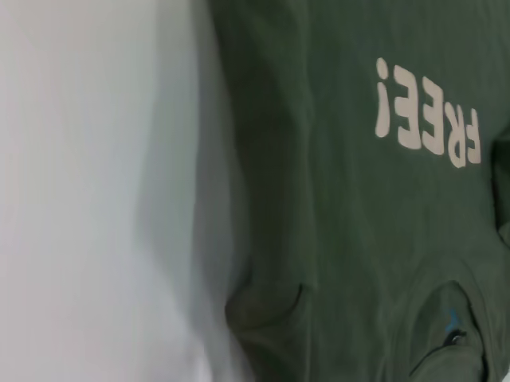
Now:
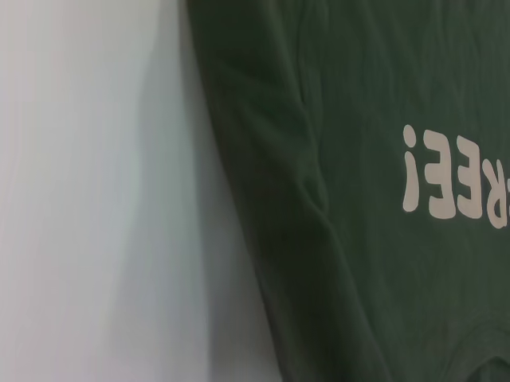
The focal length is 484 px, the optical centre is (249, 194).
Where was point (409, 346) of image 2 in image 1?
[378, 256]
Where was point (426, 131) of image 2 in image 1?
[396, 66]
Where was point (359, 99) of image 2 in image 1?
[339, 25]
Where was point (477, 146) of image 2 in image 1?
[441, 89]
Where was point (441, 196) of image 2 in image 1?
[408, 129]
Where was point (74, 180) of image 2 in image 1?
[87, 51]
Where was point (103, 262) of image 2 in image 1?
[114, 132]
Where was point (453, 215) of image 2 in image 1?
[419, 147]
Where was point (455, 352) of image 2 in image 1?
[418, 269]
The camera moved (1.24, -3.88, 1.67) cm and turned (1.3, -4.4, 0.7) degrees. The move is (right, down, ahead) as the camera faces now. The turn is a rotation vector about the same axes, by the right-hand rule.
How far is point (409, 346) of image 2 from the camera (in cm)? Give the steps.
Same point in image 1: (378, 256)
Lens distortion: small
Corrected for the turn = (378, 256) rotated by (-1.3, 4.4, -0.7) degrees = (420, 267)
Parallax in y = 267 − 346 = -79 px
Pixels from centre = 267 − 194 = 73 px
Depth = (focal length × move down − pixels from centre × move ahead) ÷ parallax = (484 × (-3.88) − 73 × 1.67) ÷ (-79) = (-1877.92 − 121.91) ÷ (-79) = -1999.83 ÷ (-79) = 25.3 cm
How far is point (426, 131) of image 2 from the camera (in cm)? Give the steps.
Same point in image 1: (396, 66)
Lens distortion: small
Corrected for the turn = (396, 66) rotated by (-1.3, 4.4, -0.7) degrees = (435, 72)
Parallax in y = 72 − 131 = -59 px
Pixels from centre = 72 − 194 = -122 px
Depth = (focal length × move down − pixels from centre × move ahead) ÷ parallax = (484 × (-3.88) − (-122) × 1.67) ÷ (-59) = (-1877.92 − (-203.74)) ÷ (-59) = -1674.18 ÷ (-59) = 28.4 cm
